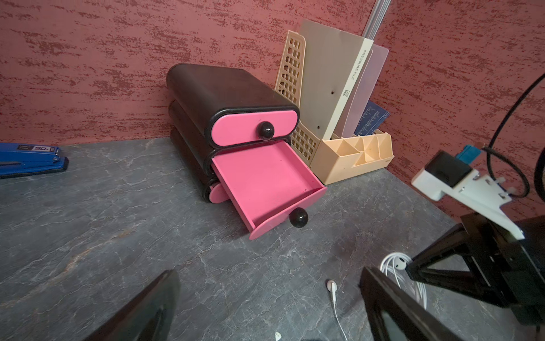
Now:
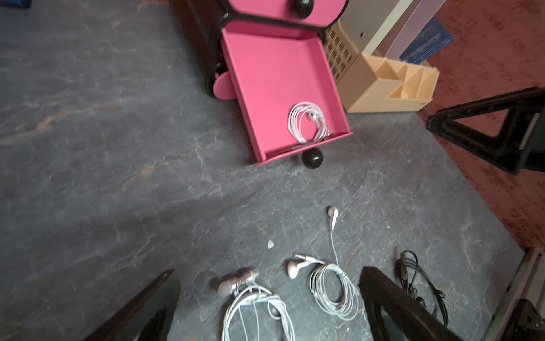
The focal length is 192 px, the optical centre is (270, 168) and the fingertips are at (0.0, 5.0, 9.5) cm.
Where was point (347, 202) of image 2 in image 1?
[343, 271]
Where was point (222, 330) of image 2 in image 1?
out of view
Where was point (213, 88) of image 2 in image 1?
[209, 197]
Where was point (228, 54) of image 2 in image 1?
[218, 172]
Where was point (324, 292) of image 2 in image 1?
out of view
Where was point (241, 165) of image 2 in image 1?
[239, 258]
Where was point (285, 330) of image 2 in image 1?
out of view
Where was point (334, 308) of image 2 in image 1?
out of view
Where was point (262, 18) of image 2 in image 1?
[240, 144]
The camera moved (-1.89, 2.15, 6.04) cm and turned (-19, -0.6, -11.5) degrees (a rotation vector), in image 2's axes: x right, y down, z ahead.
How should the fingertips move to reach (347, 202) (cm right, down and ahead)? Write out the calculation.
Match in image 1: (343, 271)
Lens distortion: small, but non-square pixels can throw off triangulation
Depth ≈ 31.8 cm
Right of the camera ≈ 12.8 cm
Down from the camera ≈ 5.2 cm
Offset = (right, down, depth) − fingertips = (12.8, 5.2, 31.8) − (0.0, 5.0, 9.5) = (12.8, 0.2, 22.3) cm
Between the fingers? no
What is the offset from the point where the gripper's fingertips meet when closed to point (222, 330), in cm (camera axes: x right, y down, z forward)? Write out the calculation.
Match in image 1: out of view, so can't triangulate
Depth ≈ 18.4 cm
Right of the camera ≈ -4.6 cm
Down from the camera ≈ 14.5 cm
Offset = (right, down, depth) − fingertips = (-4.6, 14.5, 18.4) − (0.0, 5.0, 9.5) = (-4.6, 9.5, 8.9) cm
Between the fingers? no
